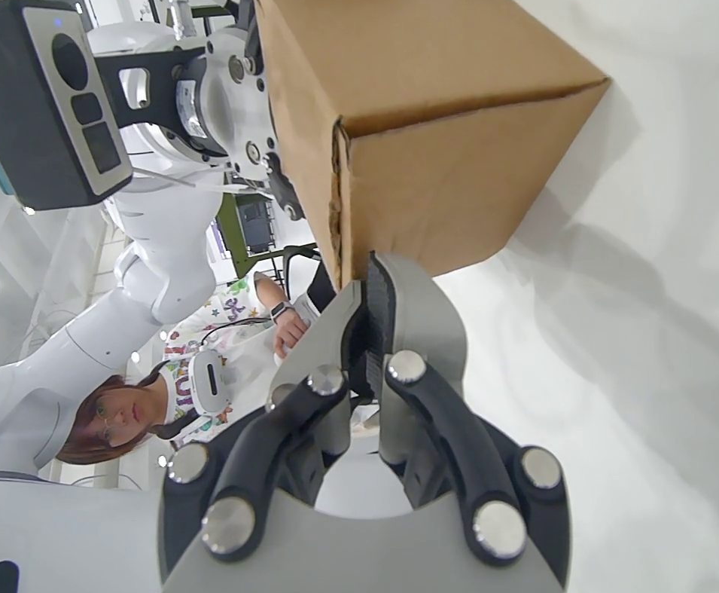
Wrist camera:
How far is the point at (22, 264) from where the picture was taken, in m? Roughly is fine.
Answer:
About 4.56 m
Please determine whether the point at (156, 280) is closer to the camera than the carton at pixel (428, 123).
Answer:
No
Say how far the carton at pixel (428, 123) is from the point at (22, 264). Measure in m. Roughly is fine.
Answer:
About 6.24 m
The point at (577, 478) — depth, in m? Roughly is fine.
Answer:
About 0.15 m
The point at (202, 514) further away than the point at (571, 226)?
Answer:
No
How far is the point at (202, 514) to the point at (23, 75), in m? Roughly is fine.
Answer:
About 0.14 m
